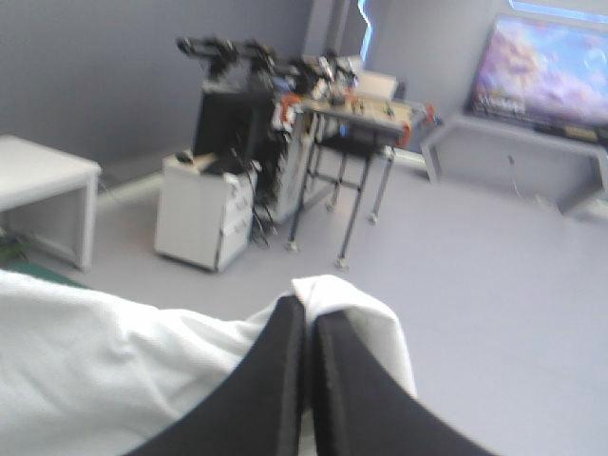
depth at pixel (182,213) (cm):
231
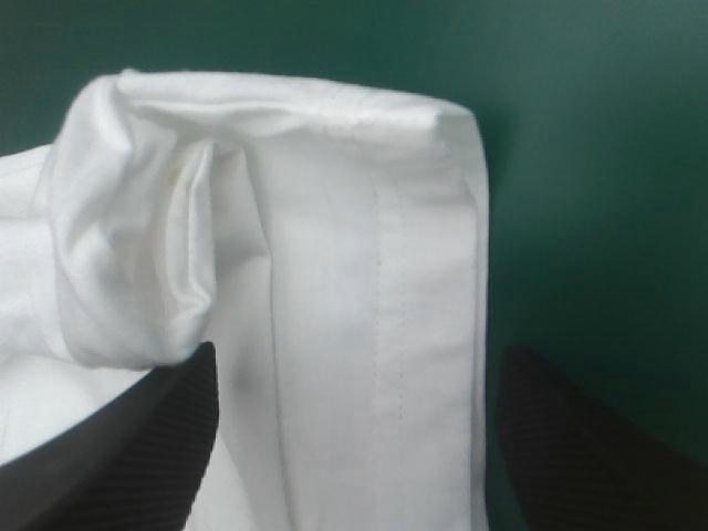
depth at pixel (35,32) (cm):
18
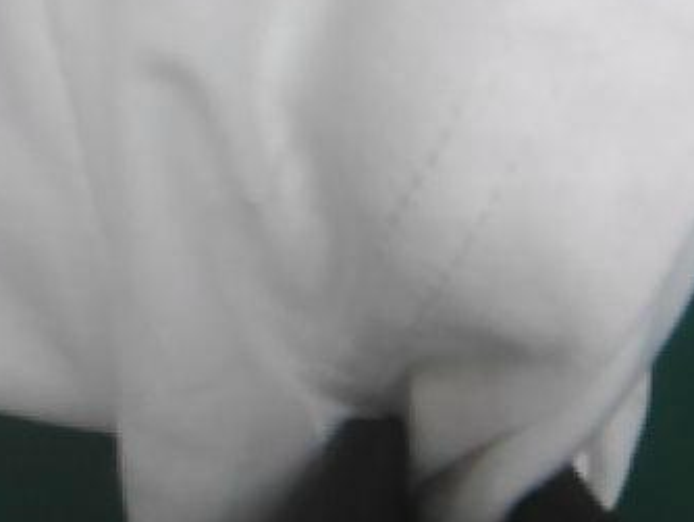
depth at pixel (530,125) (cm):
10
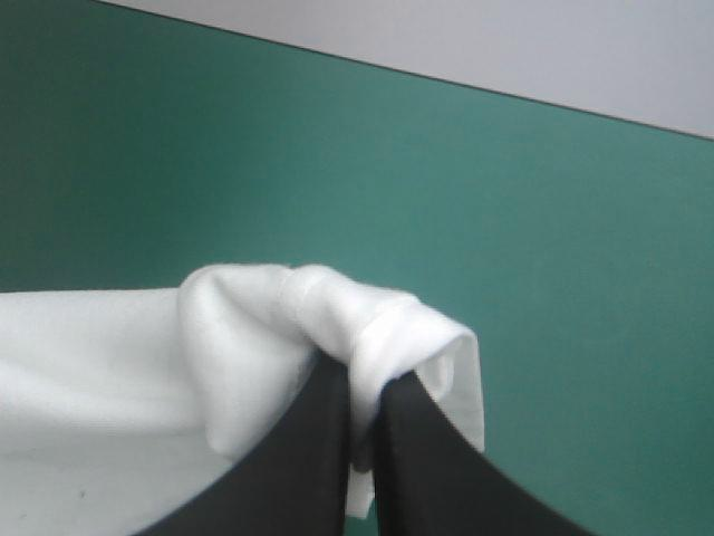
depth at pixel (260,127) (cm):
33
